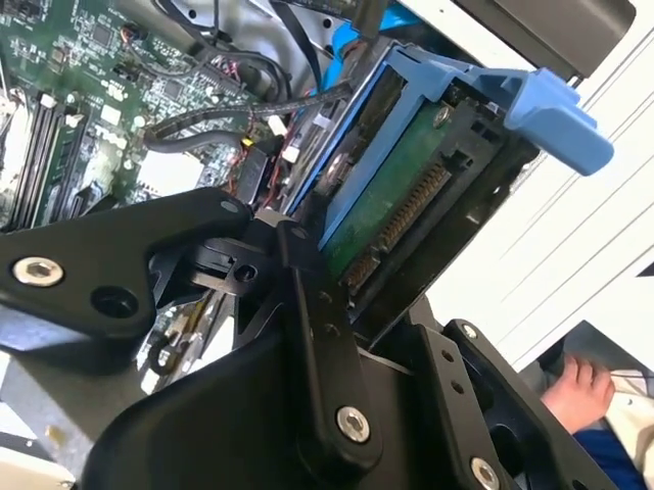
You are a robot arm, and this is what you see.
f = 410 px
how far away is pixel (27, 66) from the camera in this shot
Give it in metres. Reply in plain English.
That's 0.307 m.
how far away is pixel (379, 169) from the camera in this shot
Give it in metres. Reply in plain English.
That's 0.127 m.
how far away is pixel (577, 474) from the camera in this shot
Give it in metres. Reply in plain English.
That's 0.084 m.
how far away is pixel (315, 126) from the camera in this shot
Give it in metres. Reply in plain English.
That's 0.255 m.
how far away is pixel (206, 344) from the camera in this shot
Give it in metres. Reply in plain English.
That's 0.263 m.
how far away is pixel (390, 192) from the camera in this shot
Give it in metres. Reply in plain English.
That's 0.114 m.
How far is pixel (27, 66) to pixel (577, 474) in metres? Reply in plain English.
Roughly 0.404 m in a straight line.
